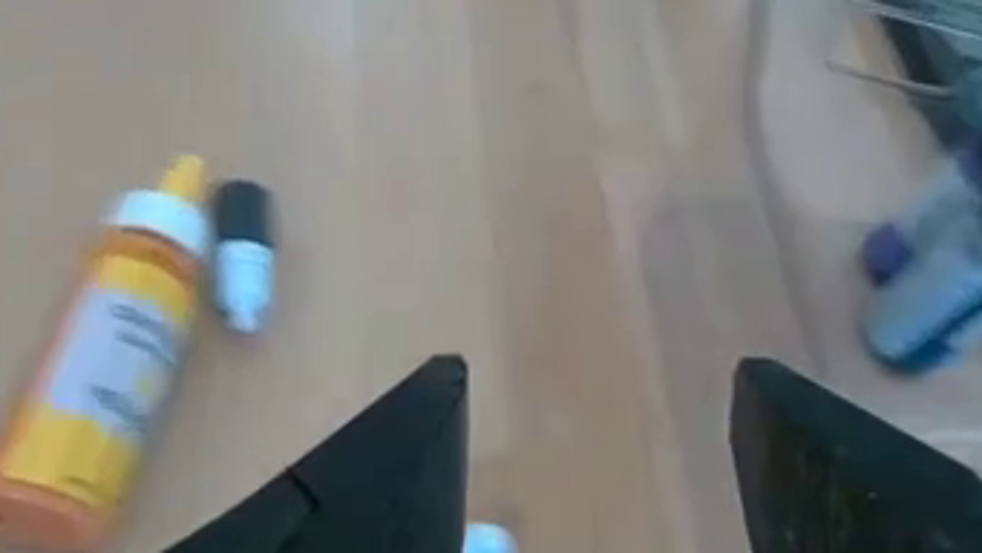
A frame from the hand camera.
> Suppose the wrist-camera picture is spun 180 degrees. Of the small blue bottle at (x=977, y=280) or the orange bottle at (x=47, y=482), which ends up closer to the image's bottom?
the small blue bottle
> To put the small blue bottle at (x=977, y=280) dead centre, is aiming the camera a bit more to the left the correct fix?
no
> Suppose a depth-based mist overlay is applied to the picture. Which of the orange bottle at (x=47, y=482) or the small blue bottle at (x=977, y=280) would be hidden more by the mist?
the small blue bottle
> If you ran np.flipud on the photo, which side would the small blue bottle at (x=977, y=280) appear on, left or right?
right
